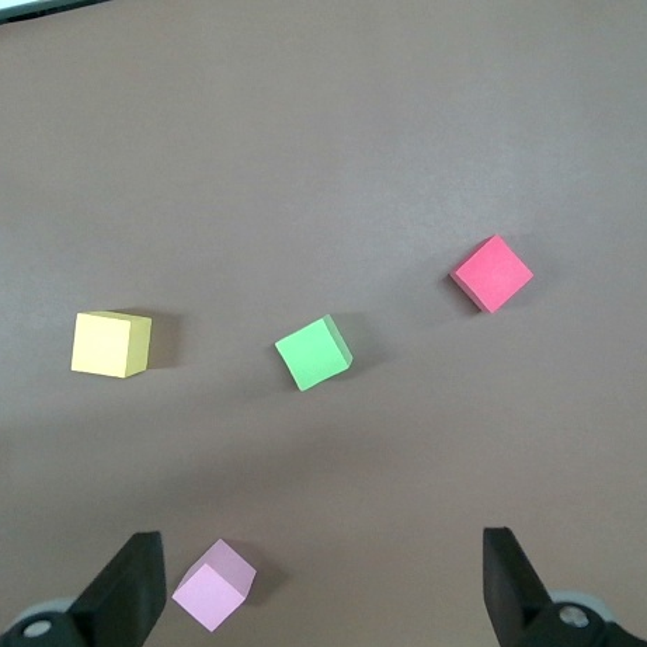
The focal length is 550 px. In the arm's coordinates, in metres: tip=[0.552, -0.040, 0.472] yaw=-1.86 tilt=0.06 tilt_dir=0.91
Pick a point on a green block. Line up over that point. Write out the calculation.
Green block: at (316, 354)
Spot straight below the gripper: (371, 351)
Error right in the image: about -0.056 m
Error up in the image: about 0.004 m
Image right, in the arm's axes = (cos(yaw), sin(yaw)) = (cos(-1.86), sin(-1.86)) = (-0.285, -0.958)
Image up, in the arm's axes = (-sin(yaw), cos(yaw)) = (0.958, -0.285)
Move = error right * image right + error up * image up = -0.056 * (-0.285, -0.958) + 0.004 * (0.958, -0.285) = (0.020, 0.053) m
New position = tip + move = (0.552, -0.040) + (0.020, 0.053) = (0.572, 0.013) m
Length of the move = sqrt(0.020^2 + 0.053^2) = 0.057 m
Lined up already (within 0.02 m)? 0.057 >= 0.02, so no
